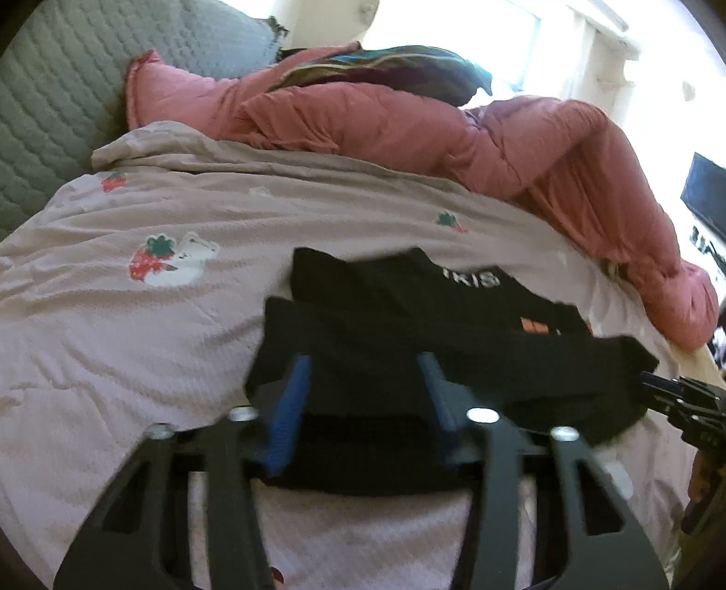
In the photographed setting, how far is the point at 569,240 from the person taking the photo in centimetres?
57.0

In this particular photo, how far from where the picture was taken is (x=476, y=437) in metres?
0.069

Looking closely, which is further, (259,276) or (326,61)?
(326,61)

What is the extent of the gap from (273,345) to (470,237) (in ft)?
1.219

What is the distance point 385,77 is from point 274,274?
0.518 m

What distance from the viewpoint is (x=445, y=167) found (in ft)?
1.757

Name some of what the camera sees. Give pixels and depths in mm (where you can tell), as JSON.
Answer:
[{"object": "pale pink bedsheet", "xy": [128, 330], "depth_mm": 166}, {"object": "small black garment", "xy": [408, 330]}, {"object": "grey quilted headboard", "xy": [45, 111]}, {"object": "rumpled pink duvet", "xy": [408, 120], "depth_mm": 472}, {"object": "striped cloth", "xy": [385, 70], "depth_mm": 476}]

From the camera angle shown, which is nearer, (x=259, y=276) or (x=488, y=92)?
(x=259, y=276)

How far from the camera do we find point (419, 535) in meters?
0.113

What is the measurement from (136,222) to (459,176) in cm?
56.7

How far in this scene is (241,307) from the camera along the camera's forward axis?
22.1 cm

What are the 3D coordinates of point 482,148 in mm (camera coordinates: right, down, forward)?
(247, -301, 498)

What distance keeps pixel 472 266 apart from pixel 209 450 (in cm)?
37.0

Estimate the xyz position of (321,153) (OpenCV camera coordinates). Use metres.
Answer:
(-0.073, -0.251, 0.463)

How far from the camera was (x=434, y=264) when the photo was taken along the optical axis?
0.337m

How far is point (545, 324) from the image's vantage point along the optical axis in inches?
11.67

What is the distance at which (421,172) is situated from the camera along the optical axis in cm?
53.3

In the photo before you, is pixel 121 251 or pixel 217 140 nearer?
pixel 121 251
